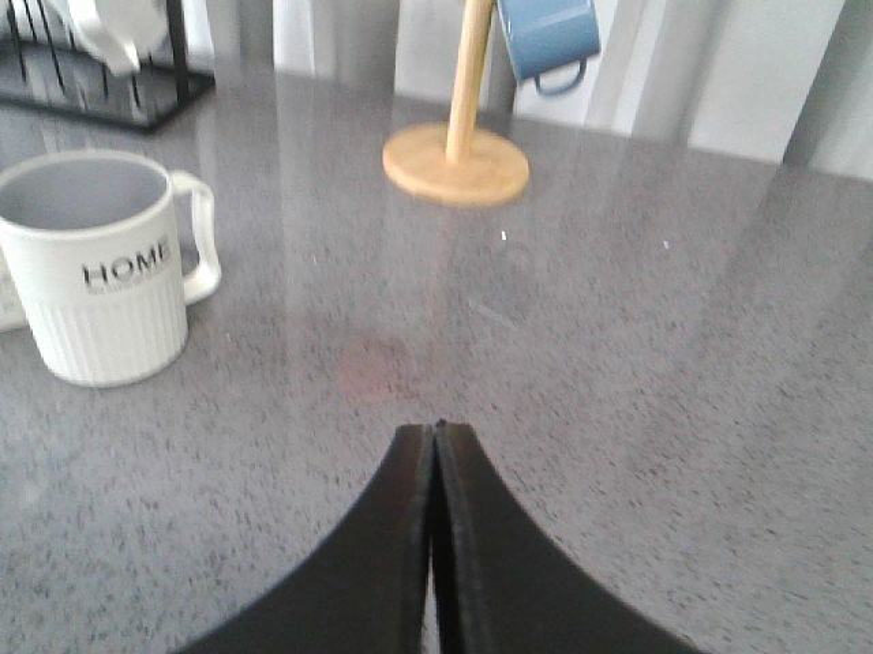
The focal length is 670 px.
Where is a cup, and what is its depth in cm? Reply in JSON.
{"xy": [89, 237], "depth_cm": 30.1}
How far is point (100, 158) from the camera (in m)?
0.359
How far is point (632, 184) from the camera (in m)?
0.614
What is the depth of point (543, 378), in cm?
40.1
